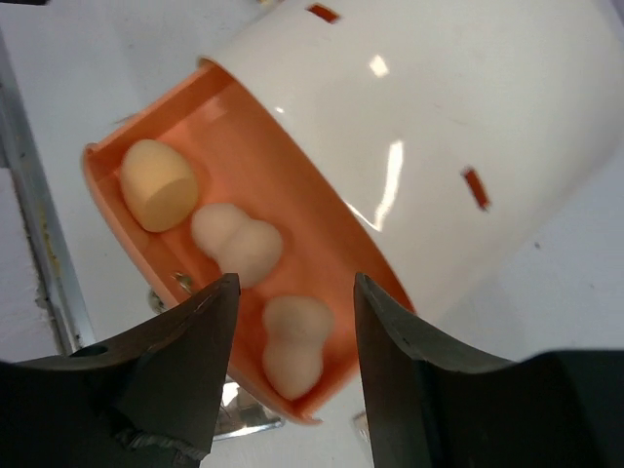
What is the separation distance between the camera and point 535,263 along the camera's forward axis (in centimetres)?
42.0

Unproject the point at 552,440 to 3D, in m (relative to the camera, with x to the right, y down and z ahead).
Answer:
(0.021, 0.018, 0.034)

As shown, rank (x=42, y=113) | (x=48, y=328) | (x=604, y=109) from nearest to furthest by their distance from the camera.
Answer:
1. (x=604, y=109)
2. (x=48, y=328)
3. (x=42, y=113)

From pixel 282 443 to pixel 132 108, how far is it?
0.398 m

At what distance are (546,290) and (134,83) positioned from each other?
1.700ft

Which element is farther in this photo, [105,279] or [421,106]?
[105,279]

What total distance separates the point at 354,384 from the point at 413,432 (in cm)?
35.3

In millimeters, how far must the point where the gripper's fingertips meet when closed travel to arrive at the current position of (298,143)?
60

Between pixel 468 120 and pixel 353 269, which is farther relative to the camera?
pixel 353 269

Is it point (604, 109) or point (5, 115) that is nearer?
point (604, 109)

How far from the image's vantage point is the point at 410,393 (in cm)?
6.6

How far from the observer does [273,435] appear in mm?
388

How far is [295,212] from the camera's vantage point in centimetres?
23.9

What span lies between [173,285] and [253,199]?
85mm

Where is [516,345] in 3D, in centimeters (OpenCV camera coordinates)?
(22.0, 11.4, 40.8)

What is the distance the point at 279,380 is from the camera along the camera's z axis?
0.198 metres

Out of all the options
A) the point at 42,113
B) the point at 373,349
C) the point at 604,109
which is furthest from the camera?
the point at 42,113

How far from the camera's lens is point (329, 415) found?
1.286 feet

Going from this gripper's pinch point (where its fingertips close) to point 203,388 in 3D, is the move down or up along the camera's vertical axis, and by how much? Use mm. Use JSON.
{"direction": "down", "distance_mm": 23}

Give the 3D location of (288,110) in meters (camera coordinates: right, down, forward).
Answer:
(-0.011, -0.057, 0.169)

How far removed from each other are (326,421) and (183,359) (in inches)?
13.65

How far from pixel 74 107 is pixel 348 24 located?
0.382 metres

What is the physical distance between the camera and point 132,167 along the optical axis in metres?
0.204

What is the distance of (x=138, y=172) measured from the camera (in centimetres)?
20.2

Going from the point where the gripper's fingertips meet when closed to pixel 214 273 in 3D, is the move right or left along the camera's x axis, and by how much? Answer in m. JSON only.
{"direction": "left", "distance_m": 0.050}

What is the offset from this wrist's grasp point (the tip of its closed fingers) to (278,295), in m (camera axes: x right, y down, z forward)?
(-0.014, 0.017, 0.083)

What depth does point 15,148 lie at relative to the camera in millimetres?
427
